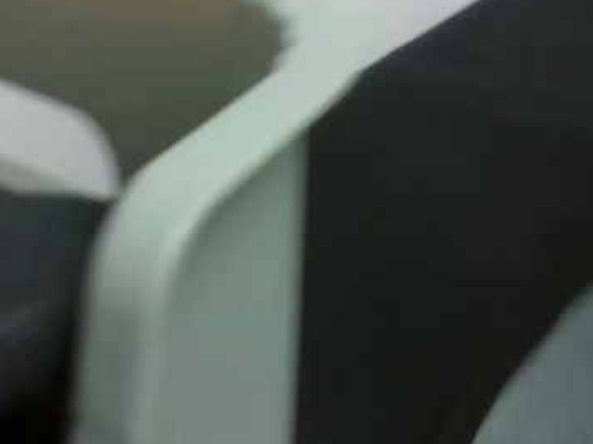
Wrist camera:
viewer distance to the point at (248, 177) (inches)	4.6
the point at (214, 90) vs the point at (55, 428) nearer camera	point at (55, 428)
lens-to-point at (117, 391) distance (inches)	4.2
viewer distance to the point at (408, 9) (inches)	27.9
the point at (117, 414) camera range (inches)	4.2
range to the point at (37, 269) (inches)	4.6
dist the point at (248, 177) to the point at (117, 414) (inches)	1.2
